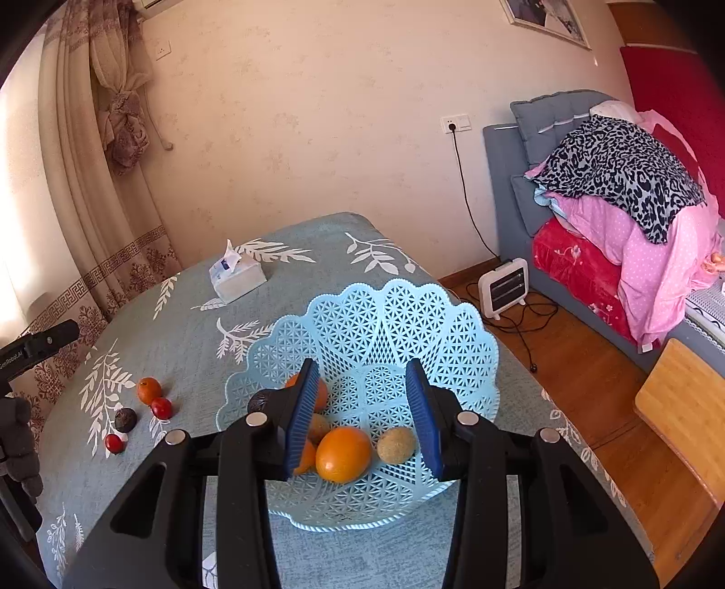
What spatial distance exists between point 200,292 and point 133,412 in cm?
32.7

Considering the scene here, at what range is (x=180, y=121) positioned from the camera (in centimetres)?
89.1

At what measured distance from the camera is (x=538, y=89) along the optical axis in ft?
3.65

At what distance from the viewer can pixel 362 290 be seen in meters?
0.27

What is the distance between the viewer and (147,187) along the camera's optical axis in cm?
93.8

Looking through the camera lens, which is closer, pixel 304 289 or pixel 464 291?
pixel 304 289

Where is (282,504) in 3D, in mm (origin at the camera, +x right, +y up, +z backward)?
(-47, -125, -130)

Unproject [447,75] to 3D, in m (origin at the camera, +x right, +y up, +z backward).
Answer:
(0.454, 1.138, -1.044)

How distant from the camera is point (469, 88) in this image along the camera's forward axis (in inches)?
42.90

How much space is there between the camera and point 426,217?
4.551 ft

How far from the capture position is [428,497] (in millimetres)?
109

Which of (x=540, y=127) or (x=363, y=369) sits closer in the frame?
(x=363, y=369)

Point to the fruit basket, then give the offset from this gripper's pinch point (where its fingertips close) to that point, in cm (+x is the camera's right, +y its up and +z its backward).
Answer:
(408, 317), offset (4.4, 1.8, -12.4)

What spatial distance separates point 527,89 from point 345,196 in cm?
136.3

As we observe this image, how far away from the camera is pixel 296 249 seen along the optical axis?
1.925 ft

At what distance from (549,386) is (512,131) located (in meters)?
1.27

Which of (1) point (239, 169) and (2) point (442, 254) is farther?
(2) point (442, 254)

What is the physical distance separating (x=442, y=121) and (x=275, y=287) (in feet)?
4.13
